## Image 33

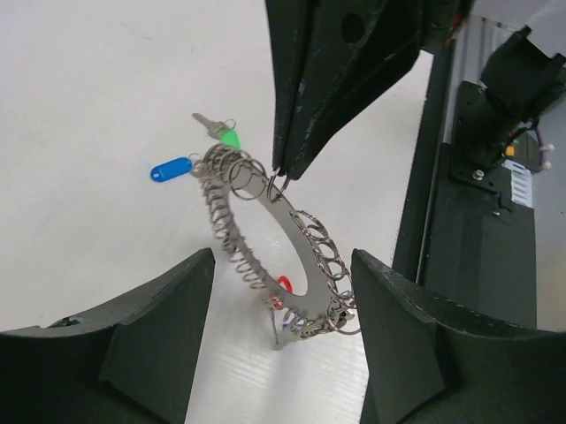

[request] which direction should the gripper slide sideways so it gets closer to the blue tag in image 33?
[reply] Left.
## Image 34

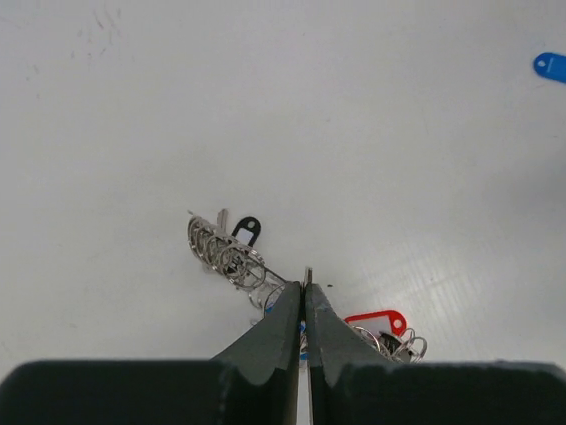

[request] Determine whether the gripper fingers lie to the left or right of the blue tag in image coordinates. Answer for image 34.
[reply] Left.
